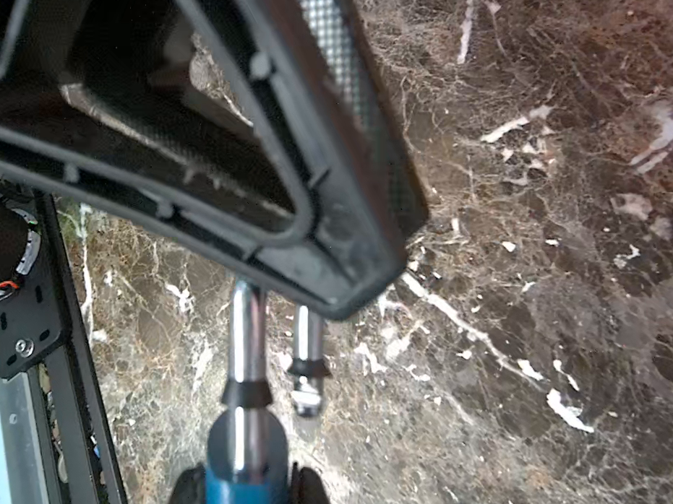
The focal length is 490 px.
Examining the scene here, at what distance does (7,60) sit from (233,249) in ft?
0.138

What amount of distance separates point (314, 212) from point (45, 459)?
0.363m

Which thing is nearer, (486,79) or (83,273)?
(486,79)

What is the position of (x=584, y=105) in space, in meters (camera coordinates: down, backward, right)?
(-0.078, -0.298, 0.134)

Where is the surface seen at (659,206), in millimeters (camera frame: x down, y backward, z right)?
(-22, -275, 154)

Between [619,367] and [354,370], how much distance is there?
0.408 feet

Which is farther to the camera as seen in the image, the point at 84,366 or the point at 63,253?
the point at 63,253

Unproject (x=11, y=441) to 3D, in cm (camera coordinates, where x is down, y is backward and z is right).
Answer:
(13.5, -33.6, -24.5)

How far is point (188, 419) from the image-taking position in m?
0.307

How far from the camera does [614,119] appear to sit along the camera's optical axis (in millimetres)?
292

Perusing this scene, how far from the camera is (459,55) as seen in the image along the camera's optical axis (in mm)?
329

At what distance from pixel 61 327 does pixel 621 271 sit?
14.07 inches

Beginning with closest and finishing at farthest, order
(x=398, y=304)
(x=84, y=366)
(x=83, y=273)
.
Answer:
1. (x=398, y=304)
2. (x=84, y=366)
3. (x=83, y=273)

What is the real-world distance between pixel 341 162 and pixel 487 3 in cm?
32.2

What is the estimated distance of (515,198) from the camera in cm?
29.4

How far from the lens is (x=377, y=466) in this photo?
0.273 metres

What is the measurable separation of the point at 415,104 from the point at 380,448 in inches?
7.73

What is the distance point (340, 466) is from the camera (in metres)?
0.277

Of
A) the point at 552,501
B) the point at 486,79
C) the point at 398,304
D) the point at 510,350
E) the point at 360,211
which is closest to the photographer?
the point at 360,211

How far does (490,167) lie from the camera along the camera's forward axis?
0.993ft

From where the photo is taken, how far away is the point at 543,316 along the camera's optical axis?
27.4 centimetres

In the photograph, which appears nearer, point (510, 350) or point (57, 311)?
point (510, 350)

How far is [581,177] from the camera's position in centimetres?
28.8
